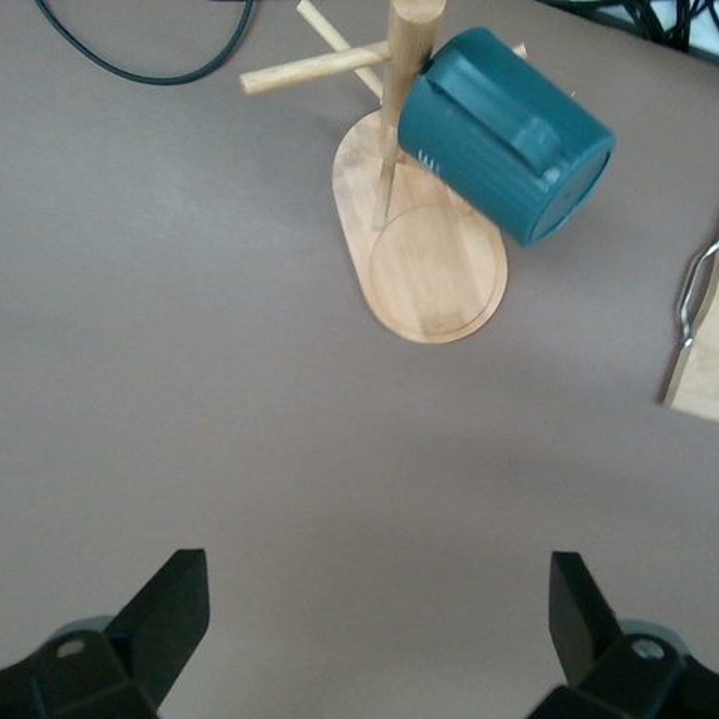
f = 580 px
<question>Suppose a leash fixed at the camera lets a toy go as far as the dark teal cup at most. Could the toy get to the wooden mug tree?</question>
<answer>No</answer>
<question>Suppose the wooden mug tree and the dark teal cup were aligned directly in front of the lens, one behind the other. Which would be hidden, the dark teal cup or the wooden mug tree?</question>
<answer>The wooden mug tree</answer>
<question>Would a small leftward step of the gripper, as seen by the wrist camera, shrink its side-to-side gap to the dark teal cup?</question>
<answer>No</answer>
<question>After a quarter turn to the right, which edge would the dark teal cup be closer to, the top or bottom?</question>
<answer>Bottom</answer>
